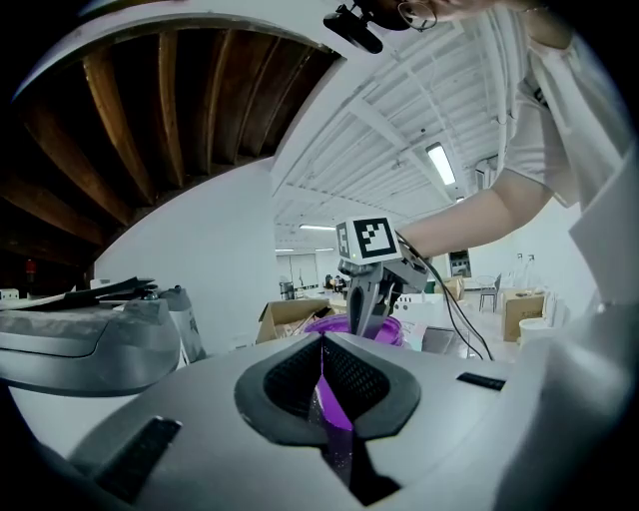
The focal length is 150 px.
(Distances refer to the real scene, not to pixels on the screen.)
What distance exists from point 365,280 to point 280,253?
4553 mm

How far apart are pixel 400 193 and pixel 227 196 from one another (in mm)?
3314

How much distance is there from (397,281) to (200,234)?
1.519 m

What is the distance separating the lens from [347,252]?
0.201m

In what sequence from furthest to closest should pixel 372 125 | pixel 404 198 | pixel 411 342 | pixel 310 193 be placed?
pixel 404 198, pixel 310 193, pixel 372 125, pixel 411 342

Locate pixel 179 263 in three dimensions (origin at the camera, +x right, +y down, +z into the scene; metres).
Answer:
(-1.184, 0.063, 1.002)

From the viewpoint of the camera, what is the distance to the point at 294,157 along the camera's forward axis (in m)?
1.497

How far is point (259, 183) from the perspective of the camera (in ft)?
5.103

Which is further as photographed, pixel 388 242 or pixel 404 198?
pixel 404 198

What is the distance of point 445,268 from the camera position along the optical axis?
4.377 meters

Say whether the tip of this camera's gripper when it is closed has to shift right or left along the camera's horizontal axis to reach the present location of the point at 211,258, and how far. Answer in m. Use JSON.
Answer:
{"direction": "left", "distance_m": 0.995}

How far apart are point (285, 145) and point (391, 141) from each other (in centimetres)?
115.8

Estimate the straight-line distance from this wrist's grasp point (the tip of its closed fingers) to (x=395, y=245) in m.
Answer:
0.135

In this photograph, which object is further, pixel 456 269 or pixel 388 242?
pixel 456 269

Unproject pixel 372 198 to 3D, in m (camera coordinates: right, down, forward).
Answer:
(1.236, -1.349, 3.225)

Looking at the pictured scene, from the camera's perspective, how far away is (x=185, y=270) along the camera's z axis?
103.4 centimetres

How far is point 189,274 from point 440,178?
4.074m

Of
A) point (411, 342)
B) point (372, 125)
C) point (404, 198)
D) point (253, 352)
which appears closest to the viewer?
point (253, 352)

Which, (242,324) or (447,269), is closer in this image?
(242,324)

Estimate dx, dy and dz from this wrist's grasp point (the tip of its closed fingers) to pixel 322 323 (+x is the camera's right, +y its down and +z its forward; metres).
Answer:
(0.000, 0.085, 0.183)

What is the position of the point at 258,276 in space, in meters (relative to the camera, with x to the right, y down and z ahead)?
(-0.662, 0.222, 1.557)

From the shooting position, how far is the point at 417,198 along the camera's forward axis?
3194 mm

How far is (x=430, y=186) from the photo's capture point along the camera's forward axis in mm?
2629

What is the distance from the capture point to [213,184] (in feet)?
3.901

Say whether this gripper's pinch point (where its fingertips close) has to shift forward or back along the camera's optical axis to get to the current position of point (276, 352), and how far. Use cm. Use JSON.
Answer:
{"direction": "back", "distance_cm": 3.6}

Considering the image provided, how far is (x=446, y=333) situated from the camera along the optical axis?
0.399 m

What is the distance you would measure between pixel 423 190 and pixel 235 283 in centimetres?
390.0
